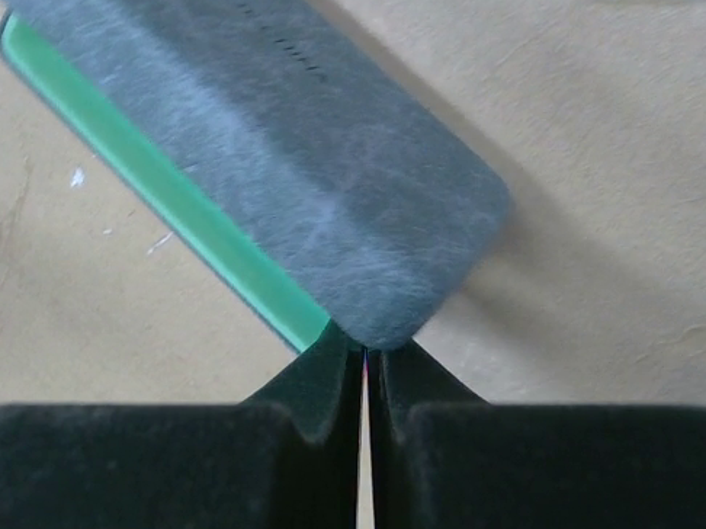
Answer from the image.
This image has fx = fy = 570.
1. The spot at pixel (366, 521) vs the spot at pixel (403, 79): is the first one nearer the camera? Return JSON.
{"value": true}
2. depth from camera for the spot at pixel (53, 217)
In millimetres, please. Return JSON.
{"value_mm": 223}
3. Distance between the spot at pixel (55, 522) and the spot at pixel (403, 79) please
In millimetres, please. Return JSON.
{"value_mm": 152}
